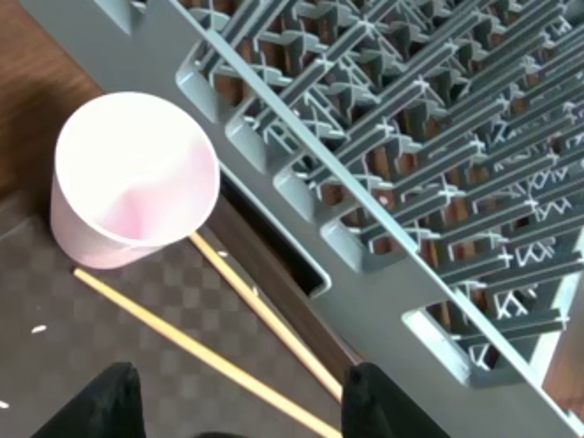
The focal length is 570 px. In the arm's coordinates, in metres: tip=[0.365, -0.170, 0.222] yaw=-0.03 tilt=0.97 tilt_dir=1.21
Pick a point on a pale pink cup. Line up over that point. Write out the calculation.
Pale pink cup: pixel (134, 203)
Going straight down, the gripper lands at: (45, 435)
Offset right in the image ≈ 0.027 m
Offset up in the image ≈ 0.122 m
Image right, in the arm's axes = (cos(yaw), sin(yaw)) = (cos(-0.03), sin(-0.03)) = (1.000, -0.030)
Image up, in the arm's axes = (-sin(yaw), cos(yaw)) = (0.030, 1.000)
Move = offset right × image right + offset up × image up = 0.027 × (1.000, -0.030) + 0.122 × (0.030, 1.000) = (0.031, 0.121) m
Goal = tip + move = (0.365, -0.170) + (0.031, 0.121) = (0.396, -0.049) m
Distance to move = √(0.031² + 0.121²) = 0.125 m
Already lined up (within 0.02 m)? 0.125 ≥ 0.02, so no
